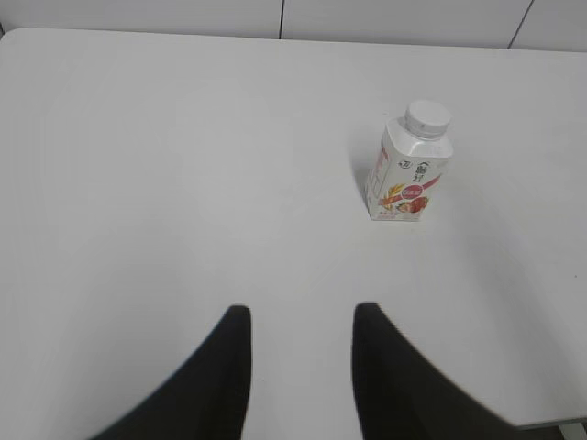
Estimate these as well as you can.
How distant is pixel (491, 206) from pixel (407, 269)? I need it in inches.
5in

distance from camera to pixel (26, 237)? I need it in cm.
It's about 35cm away.

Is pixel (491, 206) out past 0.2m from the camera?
yes

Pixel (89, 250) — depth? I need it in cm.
34cm or so.

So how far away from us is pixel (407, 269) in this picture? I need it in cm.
Estimated at 36cm.

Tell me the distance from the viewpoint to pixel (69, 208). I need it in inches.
15in, roughly.

